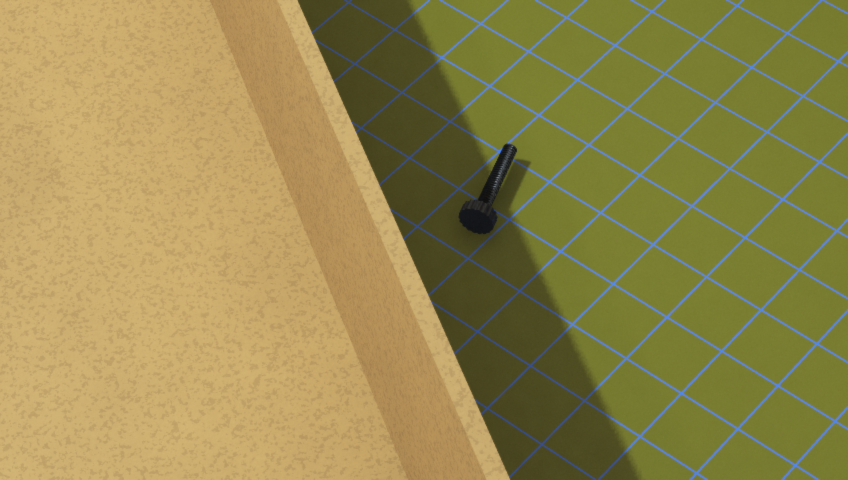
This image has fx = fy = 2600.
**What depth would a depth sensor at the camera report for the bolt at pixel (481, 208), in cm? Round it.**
66

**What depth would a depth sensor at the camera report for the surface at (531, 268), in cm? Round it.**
66

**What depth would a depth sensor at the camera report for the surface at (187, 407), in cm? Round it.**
63

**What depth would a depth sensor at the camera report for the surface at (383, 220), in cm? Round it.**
58

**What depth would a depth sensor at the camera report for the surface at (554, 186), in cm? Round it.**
68

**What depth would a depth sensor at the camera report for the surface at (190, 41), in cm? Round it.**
71

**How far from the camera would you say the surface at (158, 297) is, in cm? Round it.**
66

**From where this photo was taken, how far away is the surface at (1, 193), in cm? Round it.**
68

